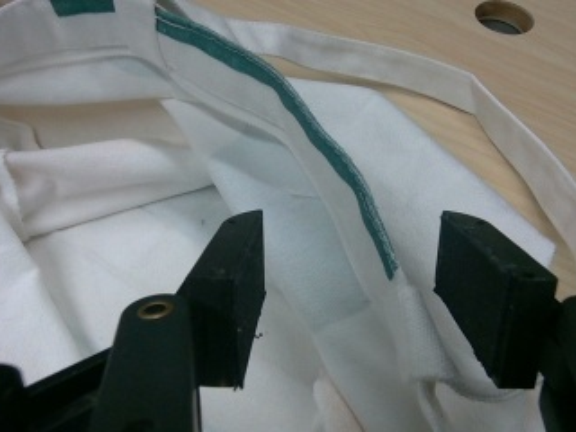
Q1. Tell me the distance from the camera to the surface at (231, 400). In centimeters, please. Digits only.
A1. 17.6

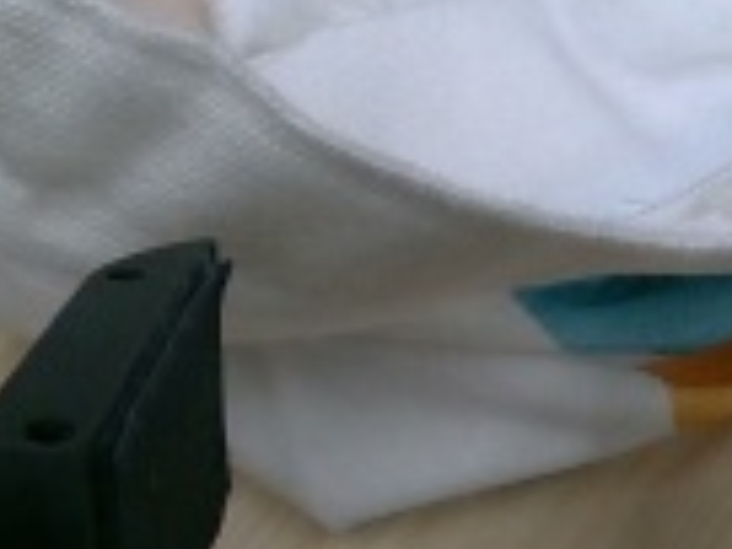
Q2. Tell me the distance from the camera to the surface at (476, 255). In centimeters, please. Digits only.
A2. 11.8

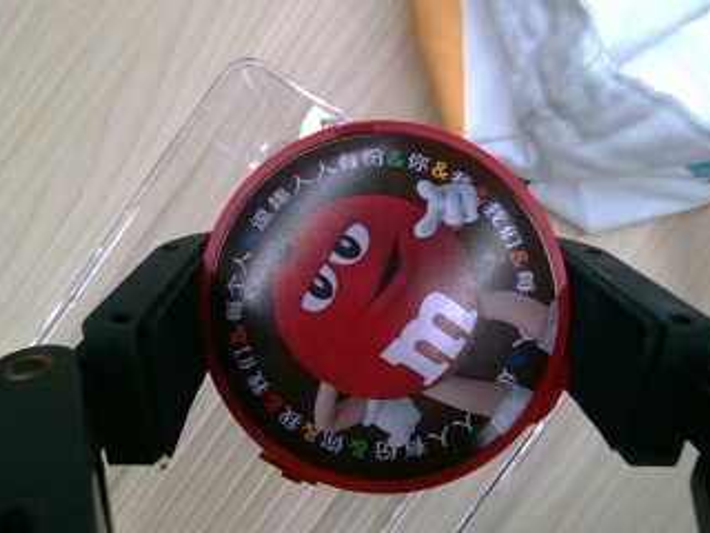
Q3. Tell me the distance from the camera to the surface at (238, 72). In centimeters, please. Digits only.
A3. 25.3

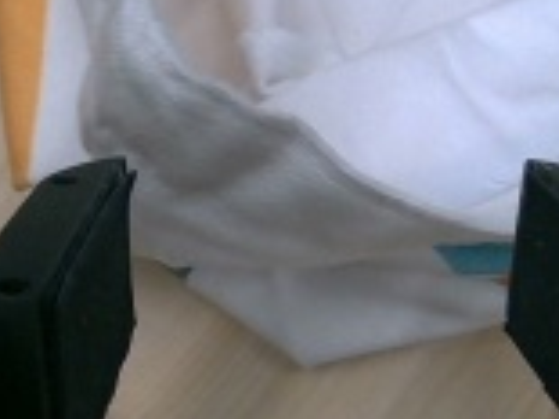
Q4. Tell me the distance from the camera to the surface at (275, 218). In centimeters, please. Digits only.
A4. 13.8

